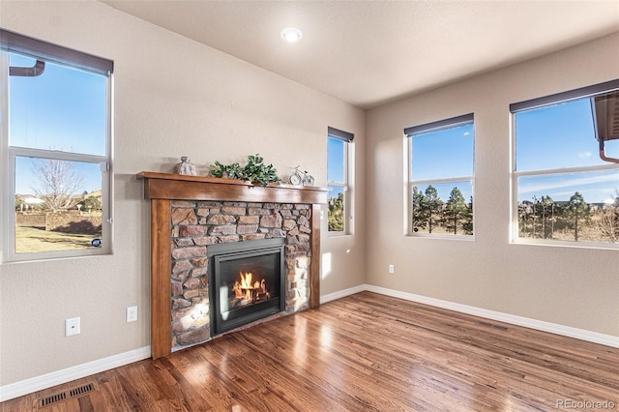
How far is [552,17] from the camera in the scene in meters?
2.46

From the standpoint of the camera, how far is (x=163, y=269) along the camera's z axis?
2.55 metres

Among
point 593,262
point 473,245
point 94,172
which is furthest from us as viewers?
point 473,245

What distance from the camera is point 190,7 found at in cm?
237

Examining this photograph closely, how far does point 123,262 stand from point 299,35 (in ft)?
8.23

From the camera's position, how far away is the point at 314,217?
386 cm

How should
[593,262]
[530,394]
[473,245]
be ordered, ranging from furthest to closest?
[473,245]
[593,262]
[530,394]

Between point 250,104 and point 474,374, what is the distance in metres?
3.26

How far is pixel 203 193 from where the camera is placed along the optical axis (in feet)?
9.02

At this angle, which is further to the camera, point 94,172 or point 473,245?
point 473,245

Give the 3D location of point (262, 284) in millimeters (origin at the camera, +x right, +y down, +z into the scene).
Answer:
(-537, 903, 3369)

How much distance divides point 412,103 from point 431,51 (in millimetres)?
1228

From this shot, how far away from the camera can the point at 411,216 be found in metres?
4.32

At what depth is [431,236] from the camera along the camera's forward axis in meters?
4.08

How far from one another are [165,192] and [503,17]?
3200 millimetres

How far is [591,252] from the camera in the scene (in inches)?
111

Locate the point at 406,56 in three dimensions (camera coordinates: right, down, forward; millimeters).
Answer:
(1016, -1562, 3074)

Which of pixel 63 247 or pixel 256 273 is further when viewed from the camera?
pixel 256 273

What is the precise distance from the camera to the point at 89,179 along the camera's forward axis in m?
2.37

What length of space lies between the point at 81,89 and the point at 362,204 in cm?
366

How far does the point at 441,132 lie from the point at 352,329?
283 cm

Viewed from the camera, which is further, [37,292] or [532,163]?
[532,163]

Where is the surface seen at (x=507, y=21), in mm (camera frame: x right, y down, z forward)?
(1683, -1568, 2502)
